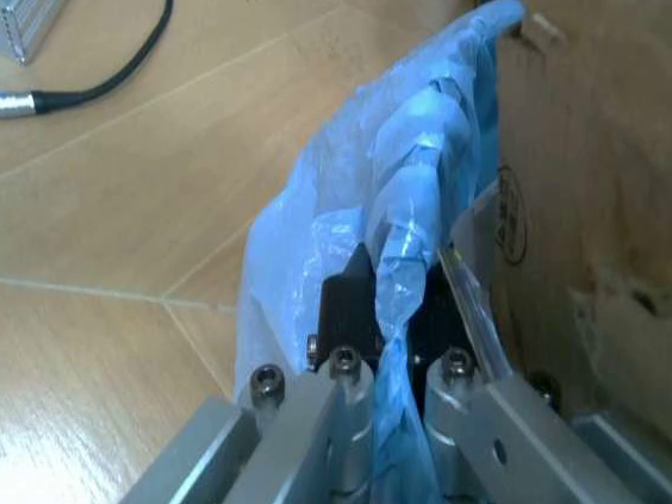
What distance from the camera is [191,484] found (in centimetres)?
7.1

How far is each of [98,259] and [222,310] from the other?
0.10 m

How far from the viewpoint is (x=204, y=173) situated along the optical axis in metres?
0.39

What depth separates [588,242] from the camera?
0.09 m

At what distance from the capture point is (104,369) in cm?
29.7

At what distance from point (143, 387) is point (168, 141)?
0.614 ft

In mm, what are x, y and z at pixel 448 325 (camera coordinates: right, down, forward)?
(31, 15, 106)

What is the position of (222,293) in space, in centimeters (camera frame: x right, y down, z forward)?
(-10.4, 2.9, 35.5)

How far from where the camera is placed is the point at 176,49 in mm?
438

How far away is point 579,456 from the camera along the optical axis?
0.07m

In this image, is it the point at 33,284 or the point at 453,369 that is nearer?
the point at 453,369

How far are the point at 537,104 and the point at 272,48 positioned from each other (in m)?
0.46

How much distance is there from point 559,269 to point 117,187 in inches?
14.46

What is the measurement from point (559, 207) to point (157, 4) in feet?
1.60

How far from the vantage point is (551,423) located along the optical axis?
0.07 m

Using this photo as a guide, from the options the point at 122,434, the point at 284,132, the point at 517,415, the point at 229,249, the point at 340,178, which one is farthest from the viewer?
the point at 284,132

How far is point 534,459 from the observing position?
0.07 meters

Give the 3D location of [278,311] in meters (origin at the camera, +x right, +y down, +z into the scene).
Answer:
(-0.023, 0.017, 0.151)

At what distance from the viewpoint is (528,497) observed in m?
0.07

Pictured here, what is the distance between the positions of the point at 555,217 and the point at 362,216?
0.07 m

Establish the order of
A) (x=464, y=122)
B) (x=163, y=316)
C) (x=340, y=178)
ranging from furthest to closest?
(x=163, y=316) → (x=340, y=178) → (x=464, y=122)

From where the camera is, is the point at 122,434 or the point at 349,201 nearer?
the point at 349,201
